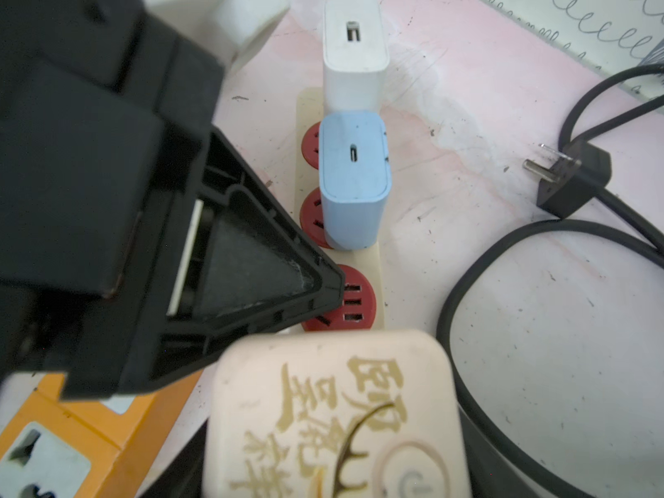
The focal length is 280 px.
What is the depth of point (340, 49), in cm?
12.9
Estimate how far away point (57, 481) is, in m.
0.106
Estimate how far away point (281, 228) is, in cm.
10.2
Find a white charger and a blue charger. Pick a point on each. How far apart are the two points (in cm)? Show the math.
White charger: at (355, 40), depth ~ 13.1 cm
Blue charger: at (352, 139), depth ~ 12.8 cm
Offset in the image plane ~ 4.5 cm
Depth offset = 13.1 - 12.8 = 0.3 cm
Total distance = sqrt(offset in the image plane**2 + depth offset**2) = sqrt(4.5**2 + 0.3**2) = 4.5 cm
